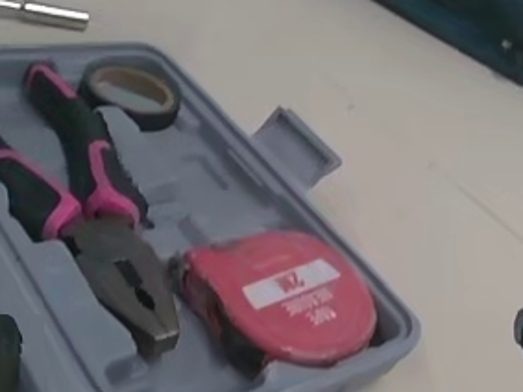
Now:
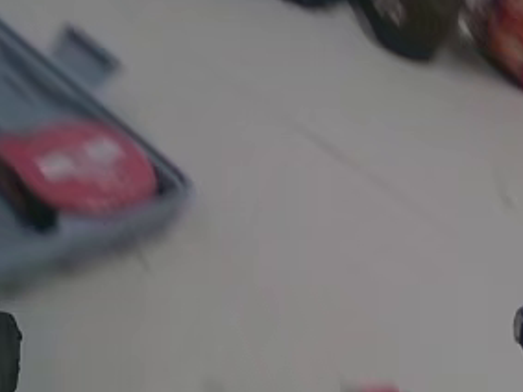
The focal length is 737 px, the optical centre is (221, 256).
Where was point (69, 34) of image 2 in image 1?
[279, 117]
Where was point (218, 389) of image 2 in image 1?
out of view
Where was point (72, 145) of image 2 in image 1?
[280, 261]
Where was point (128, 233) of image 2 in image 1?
[341, 387]
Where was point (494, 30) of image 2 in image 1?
out of view
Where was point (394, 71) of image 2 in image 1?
out of view
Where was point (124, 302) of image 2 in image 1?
out of view
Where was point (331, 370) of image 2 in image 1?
out of view
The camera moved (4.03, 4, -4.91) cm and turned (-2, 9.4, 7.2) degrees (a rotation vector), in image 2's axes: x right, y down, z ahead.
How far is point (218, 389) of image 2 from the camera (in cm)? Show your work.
Same point in image 1: out of view, so can't triangulate
Depth ≈ 25.8 cm
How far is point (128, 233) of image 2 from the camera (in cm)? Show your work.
Same point in image 1: (341, 387)
Lens distortion: small
Corrected for the turn = (341, 387) rotated by (2, -9.4, -7.2) degrees = (233, 351)
Disparity in y = 351 − 233 = 118 px
Pixels from centre = 351 − 256 = 95 px
Depth = (focal length × move down − pixels from centre × move ahead) / disparity = (737 × 4 − 95 × (-4.91)) / 118 = (2948 − (-466.45)) / 118 = 3414.45 / 118 = 28.9 cm
